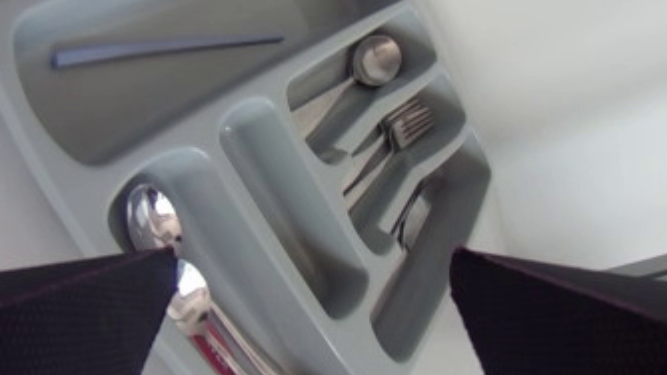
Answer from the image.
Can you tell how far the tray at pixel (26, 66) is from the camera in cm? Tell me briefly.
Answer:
16.7 centimetres or so.
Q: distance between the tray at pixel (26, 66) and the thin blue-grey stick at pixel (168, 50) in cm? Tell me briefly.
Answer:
Best guess: 8.5 centimetres.
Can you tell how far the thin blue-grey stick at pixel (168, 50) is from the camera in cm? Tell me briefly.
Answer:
23.3 centimetres, roughly.
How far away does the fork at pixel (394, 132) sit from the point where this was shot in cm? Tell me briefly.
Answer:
Depth: 39.5 centimetres.
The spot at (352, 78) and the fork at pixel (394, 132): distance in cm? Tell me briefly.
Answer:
~6.3 centimetres
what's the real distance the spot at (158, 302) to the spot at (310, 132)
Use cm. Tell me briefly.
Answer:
approx 23.1 centimetres
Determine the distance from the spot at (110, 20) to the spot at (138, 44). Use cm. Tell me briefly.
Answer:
Around 2.0 centimetres.
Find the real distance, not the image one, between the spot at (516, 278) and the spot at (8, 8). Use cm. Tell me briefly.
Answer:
Around 19.0 centimetres, point to point.
